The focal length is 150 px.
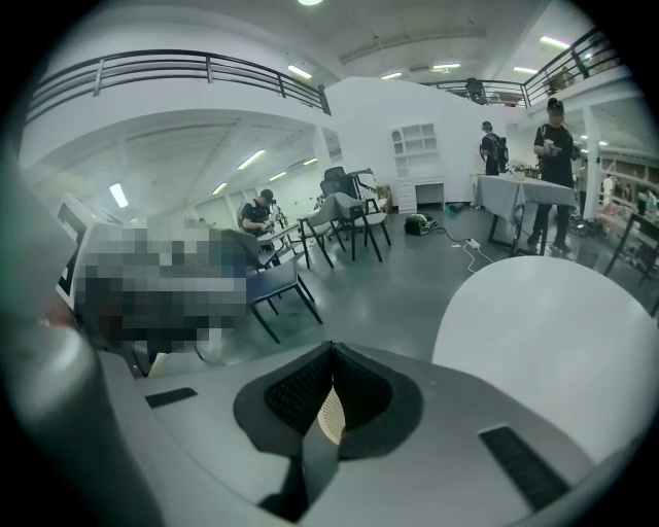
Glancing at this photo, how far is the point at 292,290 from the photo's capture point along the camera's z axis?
1.684 metres

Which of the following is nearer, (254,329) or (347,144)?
(254,329)

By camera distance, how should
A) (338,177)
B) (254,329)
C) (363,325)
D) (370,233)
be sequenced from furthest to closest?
1. (338,177)
2. (370,233)
3. (254,329)
4. (363,325)

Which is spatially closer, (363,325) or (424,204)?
(363,325)

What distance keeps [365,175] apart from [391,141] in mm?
1434

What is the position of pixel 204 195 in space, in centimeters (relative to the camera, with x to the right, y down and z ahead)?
(-432.9, -238.9, 416.7)

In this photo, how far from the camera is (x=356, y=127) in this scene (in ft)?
10.510

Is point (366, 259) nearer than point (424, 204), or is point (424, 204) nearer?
point (366, 259)

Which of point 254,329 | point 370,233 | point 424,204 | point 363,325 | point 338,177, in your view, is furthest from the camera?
point 424,204

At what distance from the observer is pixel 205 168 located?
3.009 metres

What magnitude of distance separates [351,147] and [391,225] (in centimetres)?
259.1

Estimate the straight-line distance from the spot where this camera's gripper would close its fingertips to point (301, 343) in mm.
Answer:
1090

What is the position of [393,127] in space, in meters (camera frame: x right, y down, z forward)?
(1.469, -3.278, 2.834)

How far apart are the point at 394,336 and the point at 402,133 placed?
13.680 feet

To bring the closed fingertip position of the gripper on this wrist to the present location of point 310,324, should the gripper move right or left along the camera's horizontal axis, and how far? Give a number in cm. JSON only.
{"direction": "left", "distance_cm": 16.3}

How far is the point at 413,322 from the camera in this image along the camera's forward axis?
0.946m

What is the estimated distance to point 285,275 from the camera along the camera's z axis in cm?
103.5

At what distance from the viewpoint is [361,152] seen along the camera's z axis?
3521 mm

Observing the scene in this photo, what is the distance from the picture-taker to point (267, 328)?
0.979 meters

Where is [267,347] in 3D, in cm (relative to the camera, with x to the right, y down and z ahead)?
(-49.9, 63.5, 107.4)

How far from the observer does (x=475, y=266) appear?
1207 millimetres

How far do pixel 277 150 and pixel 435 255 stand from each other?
16.540 ft

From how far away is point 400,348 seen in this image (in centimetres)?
82.3

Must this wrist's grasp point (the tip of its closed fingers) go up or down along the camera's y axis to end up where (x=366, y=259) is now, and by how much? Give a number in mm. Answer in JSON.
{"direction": "up", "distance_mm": 118}

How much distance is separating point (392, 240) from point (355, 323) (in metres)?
1.549

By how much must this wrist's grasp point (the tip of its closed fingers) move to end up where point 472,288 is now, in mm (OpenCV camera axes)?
(240, -14, 100)

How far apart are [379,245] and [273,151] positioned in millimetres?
4405
